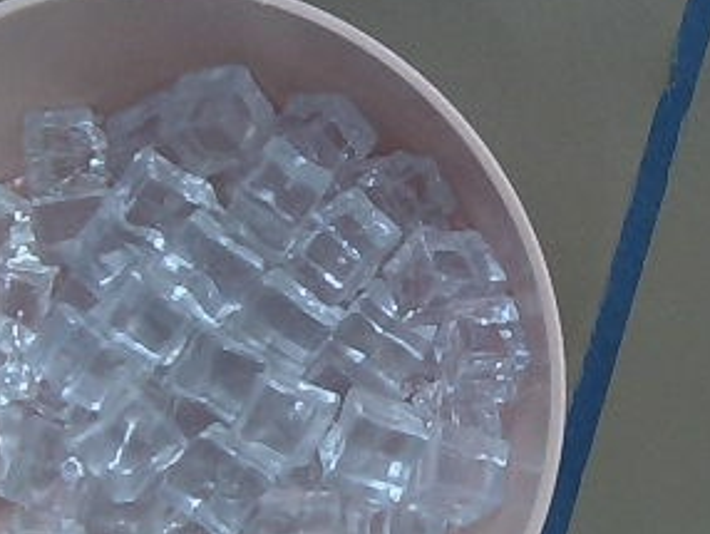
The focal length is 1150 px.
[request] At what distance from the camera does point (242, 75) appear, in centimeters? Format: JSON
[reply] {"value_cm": 33.2}
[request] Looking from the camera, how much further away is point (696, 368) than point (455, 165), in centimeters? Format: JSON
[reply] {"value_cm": 5.3}
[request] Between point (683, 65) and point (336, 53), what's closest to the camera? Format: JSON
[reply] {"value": "point (336, 53)"}
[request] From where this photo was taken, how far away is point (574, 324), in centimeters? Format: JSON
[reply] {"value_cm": 36.4}
